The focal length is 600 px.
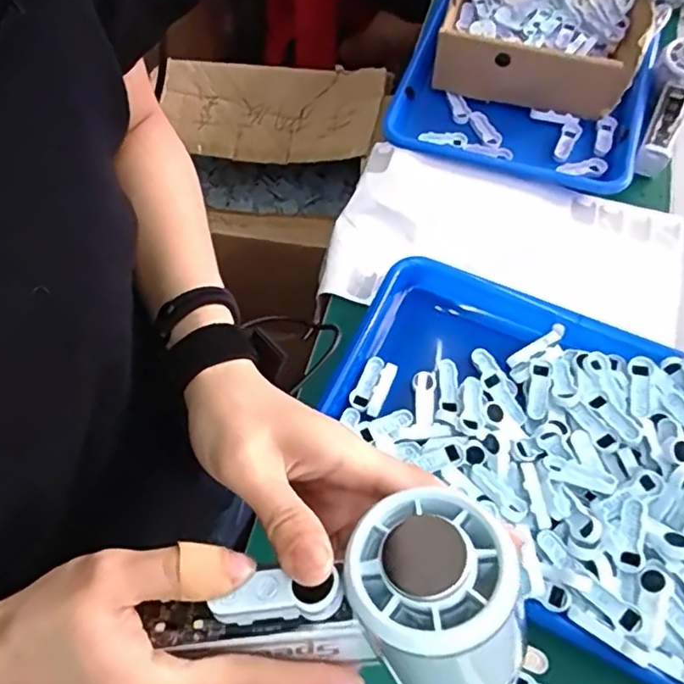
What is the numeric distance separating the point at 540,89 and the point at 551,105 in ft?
0.09

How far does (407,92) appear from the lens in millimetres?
673

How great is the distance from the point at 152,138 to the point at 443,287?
0.32 metres

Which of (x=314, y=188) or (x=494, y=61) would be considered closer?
(x=494, y=61)

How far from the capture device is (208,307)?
0.956ft

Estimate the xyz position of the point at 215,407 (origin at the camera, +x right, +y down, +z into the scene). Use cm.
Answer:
(-5.4, 2.7, 25.3)

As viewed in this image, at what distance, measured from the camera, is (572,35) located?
0.71 metres

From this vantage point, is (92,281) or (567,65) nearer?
(92,281)

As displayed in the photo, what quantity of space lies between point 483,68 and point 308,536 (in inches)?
23.35

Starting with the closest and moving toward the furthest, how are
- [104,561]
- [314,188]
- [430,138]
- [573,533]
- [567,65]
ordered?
[104,561] < [573,533] < [567,65] < [430,138] < [314,188]

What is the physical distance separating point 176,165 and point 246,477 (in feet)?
0.65

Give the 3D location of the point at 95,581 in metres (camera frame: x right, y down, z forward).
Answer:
(-0.091, 0.087, 0.219)

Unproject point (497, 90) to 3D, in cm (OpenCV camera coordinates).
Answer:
(16.9, -28.0, 66.9)

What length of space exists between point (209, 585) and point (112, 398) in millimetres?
91

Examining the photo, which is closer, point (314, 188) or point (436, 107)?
point (436, 107)

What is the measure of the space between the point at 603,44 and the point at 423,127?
0.24 metres

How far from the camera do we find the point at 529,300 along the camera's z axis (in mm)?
565

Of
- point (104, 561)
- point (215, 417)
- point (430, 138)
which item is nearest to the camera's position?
point (104, 561)

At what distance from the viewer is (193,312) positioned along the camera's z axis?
0.29 meters

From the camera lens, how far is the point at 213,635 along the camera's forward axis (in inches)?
9.06

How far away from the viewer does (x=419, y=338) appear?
565 mm

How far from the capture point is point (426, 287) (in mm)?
580

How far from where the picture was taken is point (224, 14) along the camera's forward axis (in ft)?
5.81
